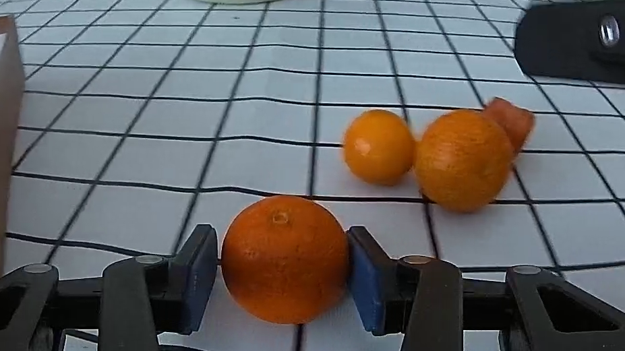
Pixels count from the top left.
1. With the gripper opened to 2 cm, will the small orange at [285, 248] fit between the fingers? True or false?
false
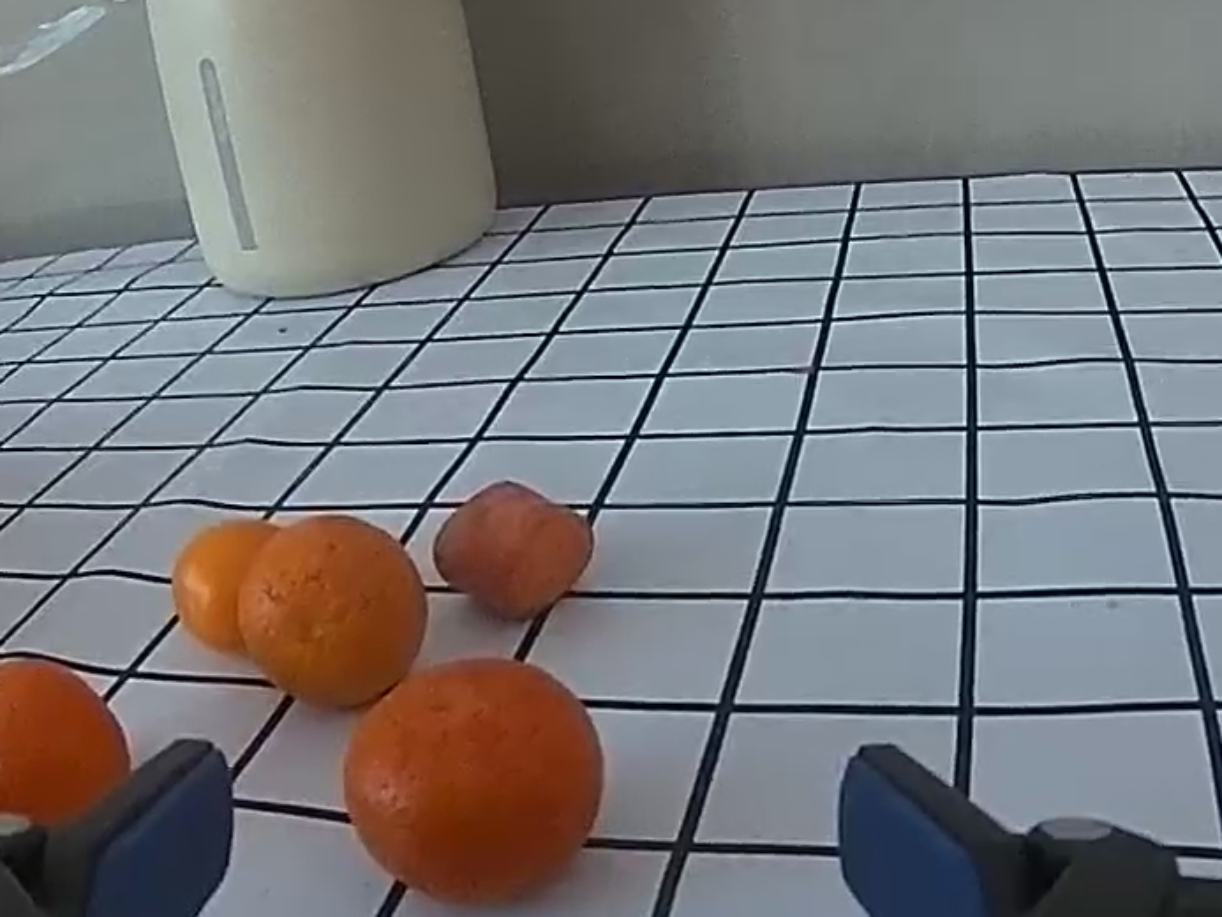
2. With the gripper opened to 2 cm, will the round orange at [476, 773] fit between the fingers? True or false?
false
